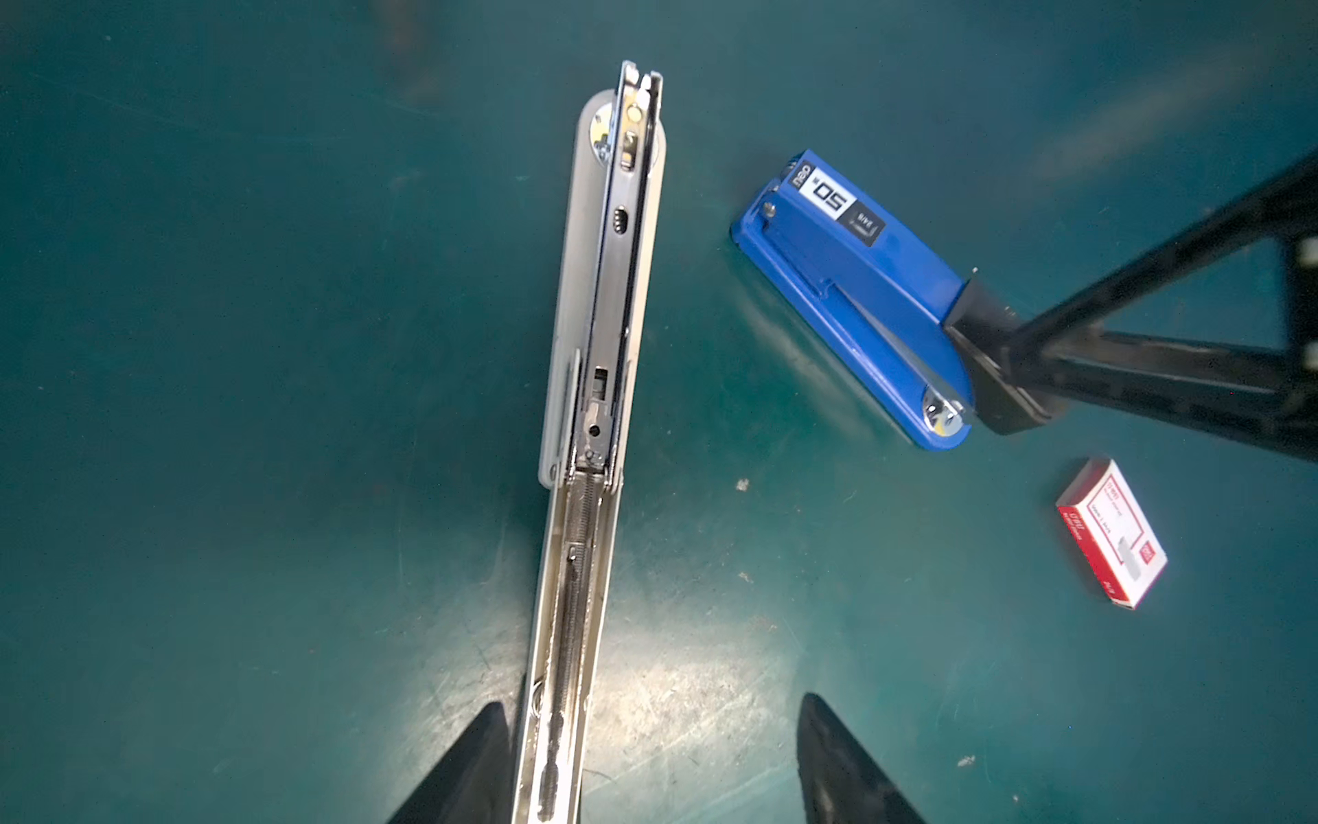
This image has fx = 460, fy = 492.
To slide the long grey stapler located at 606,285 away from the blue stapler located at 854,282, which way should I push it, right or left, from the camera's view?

left

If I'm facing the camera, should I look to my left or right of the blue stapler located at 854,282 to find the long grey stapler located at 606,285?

right

